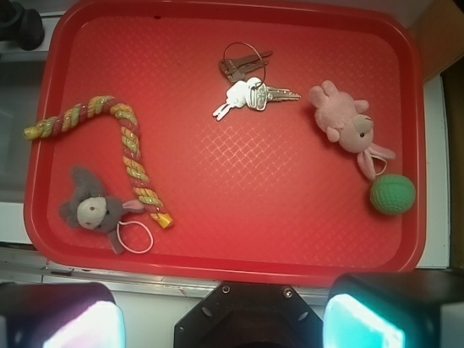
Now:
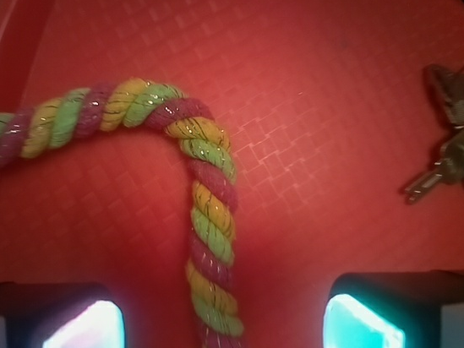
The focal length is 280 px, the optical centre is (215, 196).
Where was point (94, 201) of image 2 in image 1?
[89, 143]
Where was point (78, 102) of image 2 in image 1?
[78, 107]
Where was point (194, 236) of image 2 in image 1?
[124, 146]
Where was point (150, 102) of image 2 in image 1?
[102, 102]
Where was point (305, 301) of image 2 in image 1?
[177, 168]
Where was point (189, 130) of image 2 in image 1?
[116, 108]
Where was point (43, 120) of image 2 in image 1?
[68, 115]
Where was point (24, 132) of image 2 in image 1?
[62, 120]
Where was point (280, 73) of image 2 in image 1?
[152, 82]
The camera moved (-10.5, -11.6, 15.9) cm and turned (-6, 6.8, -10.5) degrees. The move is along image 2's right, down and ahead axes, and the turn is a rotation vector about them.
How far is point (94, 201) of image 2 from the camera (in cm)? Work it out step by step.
Same point in image 1: (89, 143)
Lens distortion: small
Without the rotation = (89, 143) rotated by (6, -6.8, 10.5) degrees = (58, 80)
Parallax in y = 80 - 201 = -121 px
Pixels from centre = 80 - 196 = -116 px
Depth = (focal length * move down - pixels from centre * move ahead) / parallax = (280 * (-11.6) - (-116) * 15.9) / (-121) = (-3248 - (-1844.4)) / (-121) = -1403.6 / (-121) = 11.6 cm
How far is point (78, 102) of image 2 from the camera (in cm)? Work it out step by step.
Same point in image 1: (78, 107)
Lens distortion: small
Without the rotation = (78, 107) rotated by (6, -6.8, 10.5) degrees = (51, 36)
Parallax in y = 36 - 102 = -66 px
Pixels from centre = 36 - 196 = -160 px
Depth = (focal length * move down - pixels from centre * move ahead) / parallax = (280 * (-11.6) - (-160) * 15.9) / (-66) = (-3248 - (-2544)) / (-66) = -704 / (-66) = 10.7 cm
